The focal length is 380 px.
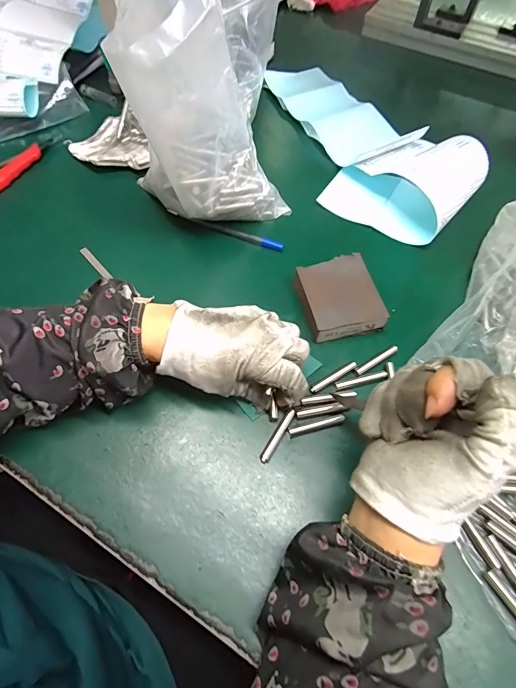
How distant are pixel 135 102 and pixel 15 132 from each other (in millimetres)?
368

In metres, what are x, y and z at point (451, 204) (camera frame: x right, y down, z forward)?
(0.209, -0.150, 0.410)

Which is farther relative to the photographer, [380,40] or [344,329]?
[380,40]

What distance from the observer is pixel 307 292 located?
360mm

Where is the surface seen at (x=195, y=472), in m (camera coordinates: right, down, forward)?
(-0.049, 0.101, 0.301)

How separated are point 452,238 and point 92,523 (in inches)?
19.33

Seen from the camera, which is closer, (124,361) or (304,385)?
(124,361)

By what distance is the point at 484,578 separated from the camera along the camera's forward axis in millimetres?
264

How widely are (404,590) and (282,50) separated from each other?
0.864 m

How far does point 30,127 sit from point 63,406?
0.443 metres

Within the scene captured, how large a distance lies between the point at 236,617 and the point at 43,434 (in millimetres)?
200

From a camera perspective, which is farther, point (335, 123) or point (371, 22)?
point (371, 22)

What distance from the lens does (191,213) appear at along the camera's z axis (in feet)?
1.324

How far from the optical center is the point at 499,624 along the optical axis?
250 millimetres

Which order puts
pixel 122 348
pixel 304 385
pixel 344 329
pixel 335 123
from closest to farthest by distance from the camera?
pixel 122 348, pixel 304 385, pixel 344 329, pixel 335 123

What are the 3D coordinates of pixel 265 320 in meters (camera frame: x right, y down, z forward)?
(0.007, -0.019, 0.313)

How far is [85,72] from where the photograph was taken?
0.588m

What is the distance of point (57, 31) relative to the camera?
1.781 ft

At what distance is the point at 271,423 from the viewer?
1.048ft

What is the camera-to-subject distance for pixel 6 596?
0.235 meters

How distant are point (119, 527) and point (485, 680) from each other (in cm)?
25.5

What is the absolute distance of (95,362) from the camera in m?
0.271

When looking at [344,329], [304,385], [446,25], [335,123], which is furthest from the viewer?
[446,25]
